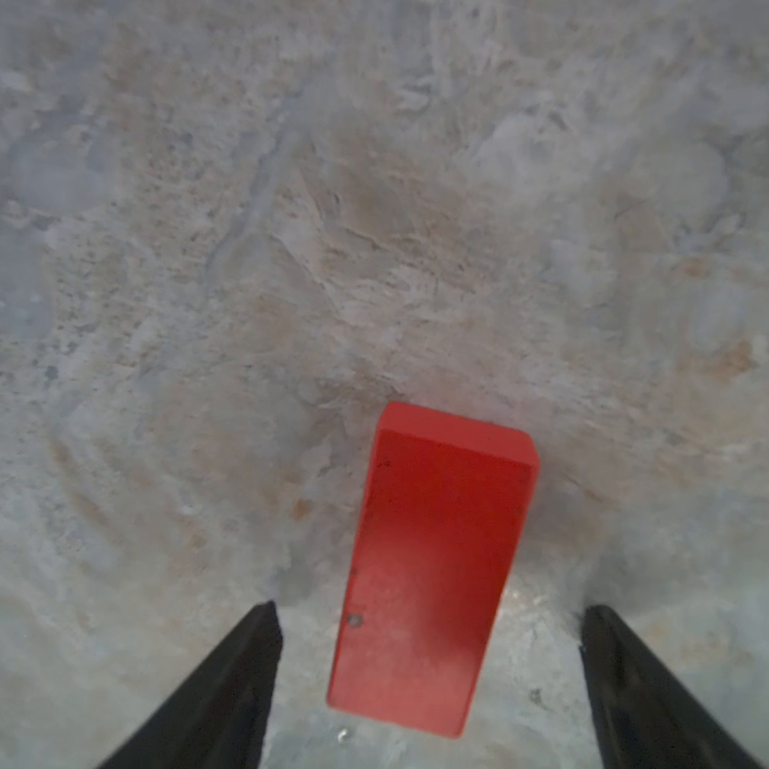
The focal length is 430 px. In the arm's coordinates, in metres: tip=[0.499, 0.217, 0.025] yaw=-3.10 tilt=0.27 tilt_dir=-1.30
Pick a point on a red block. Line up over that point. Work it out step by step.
Red block: at (454, 468)
Spot straight below the gripper: (441, 630)
Gap right in the image: about 0.003 m
Gap up in the image: about 0.040 m
Image right, in the arm's axes = (cos(yaw), sin(yaw)) = (cos(-3.10), sin(-3.10)) = (-0.999, -0.042)
Image up, in the arm's axes = (-sin(yaw), cos(yaw)) = (0.042, -0.999)
Move = gap right * image right + gap up * image up = 0.003 * (-0.999, -0.042) + 0.040 * (0.042, -0.999) = (-0.001, -0.040) m
Goal = tip + move = (0.499, 0.217) + (-0.001, -0.040) = (0.498, 0.177) m
Distance to move = sqrt((-0.001)^2 + (-0.040)^2) = 0.040 m
Lined up before the move (within 0.02 m)? 0.040 >= 0.02, so no
